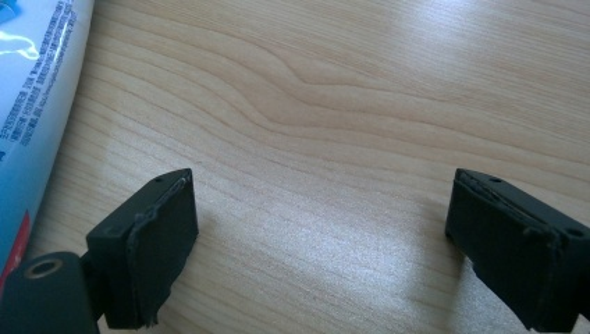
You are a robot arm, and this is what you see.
The actual distance between the tube at column 32, row 105 and pixel column 212, row 53 is close to 7 centimetres.
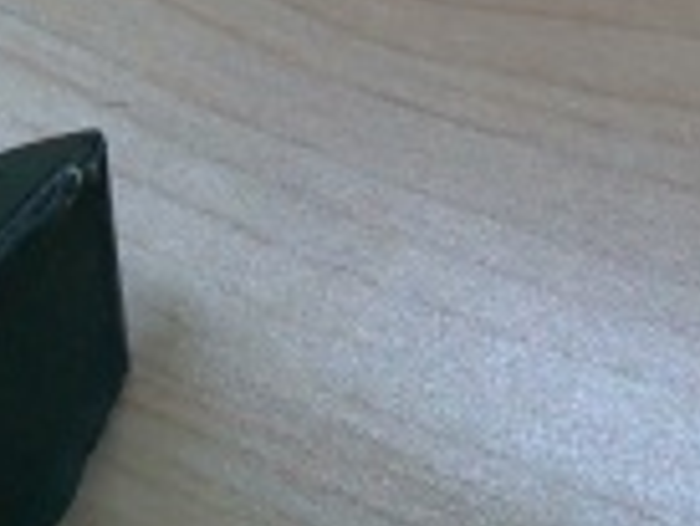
The actual distance between pixel column 89, row 416 and pixel column 150, row 227 is close to 3 centimetres.
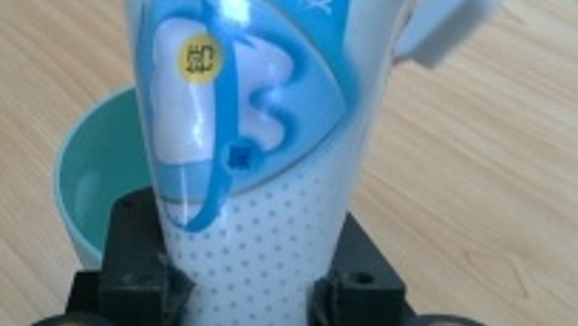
The actual distance between the toothpaste tube at column 250, row 145 and pixel column 208, row 307 is close to 2 centimetres.
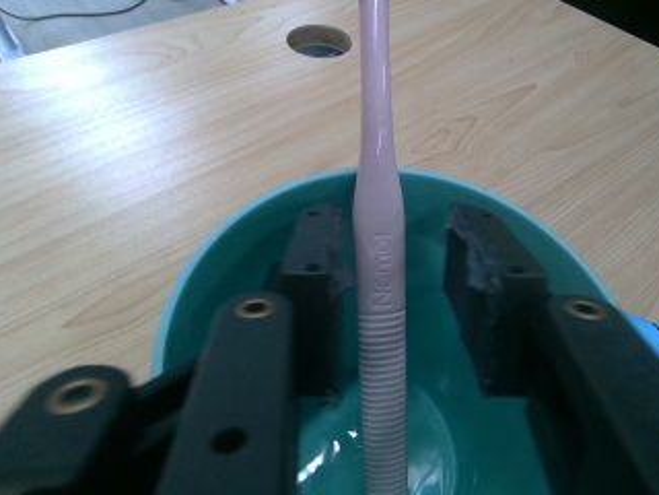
The actual distance between pixel column 557, row 56 and the toothbrush handle at column 379, row 256 is close to 34 centimetres.
